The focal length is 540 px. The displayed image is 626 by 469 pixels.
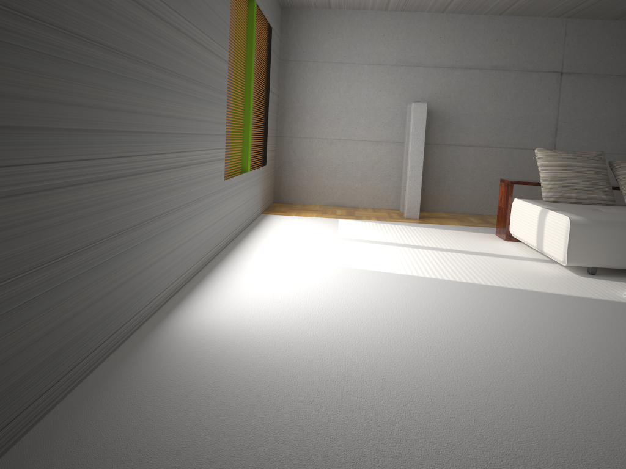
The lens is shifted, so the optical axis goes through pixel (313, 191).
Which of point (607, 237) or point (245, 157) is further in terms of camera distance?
point (245, 157)

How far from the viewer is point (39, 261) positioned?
195 centimetres

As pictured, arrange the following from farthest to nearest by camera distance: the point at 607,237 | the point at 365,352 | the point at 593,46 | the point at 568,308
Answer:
1. the point at 593,46
2. the point at 607,237
3. the point at 568,308
4. the point at 365,352

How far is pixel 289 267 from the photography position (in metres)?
4.58

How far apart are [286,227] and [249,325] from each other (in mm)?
3438

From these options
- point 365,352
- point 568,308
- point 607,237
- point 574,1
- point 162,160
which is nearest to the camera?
point 365,352

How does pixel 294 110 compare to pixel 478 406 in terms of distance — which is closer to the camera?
pixel 478 406

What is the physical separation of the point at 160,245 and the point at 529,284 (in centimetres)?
295

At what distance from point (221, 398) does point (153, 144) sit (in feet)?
4.88

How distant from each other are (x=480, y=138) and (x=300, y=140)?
2.88 m

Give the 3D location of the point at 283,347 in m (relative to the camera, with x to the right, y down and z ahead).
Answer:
(-0.16, 0.82, 2.84)

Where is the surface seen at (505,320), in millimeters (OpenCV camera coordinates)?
(1239, 829, 3470)

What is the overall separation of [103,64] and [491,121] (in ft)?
23.9

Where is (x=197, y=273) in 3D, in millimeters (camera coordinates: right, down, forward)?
(-901, 643, 4201)

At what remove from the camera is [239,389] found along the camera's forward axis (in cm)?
234

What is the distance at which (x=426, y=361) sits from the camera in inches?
108

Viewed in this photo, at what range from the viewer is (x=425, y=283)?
14.1ft

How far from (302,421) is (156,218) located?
5.14 ft

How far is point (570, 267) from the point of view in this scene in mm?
5149

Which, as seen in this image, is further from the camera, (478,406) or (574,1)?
(574,1)

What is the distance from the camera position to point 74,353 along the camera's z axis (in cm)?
226

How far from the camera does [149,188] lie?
3038mm

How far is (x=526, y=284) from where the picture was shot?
173 inches
